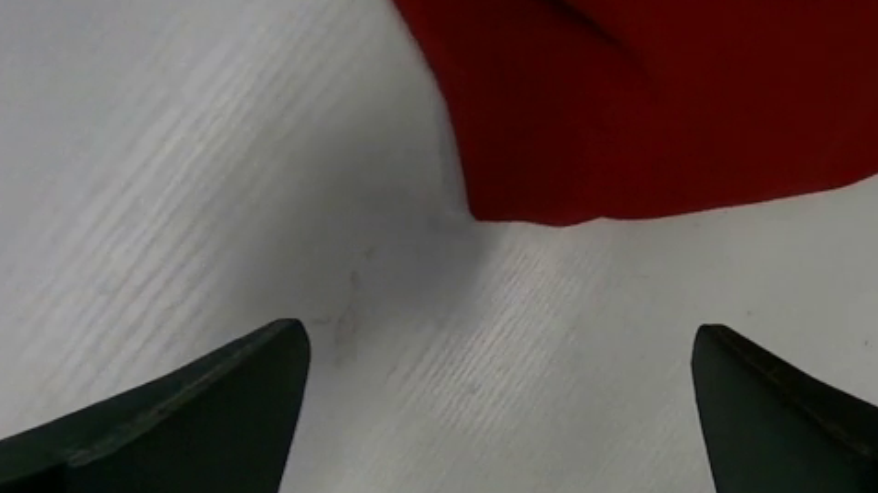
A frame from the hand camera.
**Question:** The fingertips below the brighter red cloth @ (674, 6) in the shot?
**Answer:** yes

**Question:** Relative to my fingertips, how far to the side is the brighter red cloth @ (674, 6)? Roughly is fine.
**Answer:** 44 millimetres right

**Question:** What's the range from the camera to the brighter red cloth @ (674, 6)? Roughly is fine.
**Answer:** about 187 millimetres

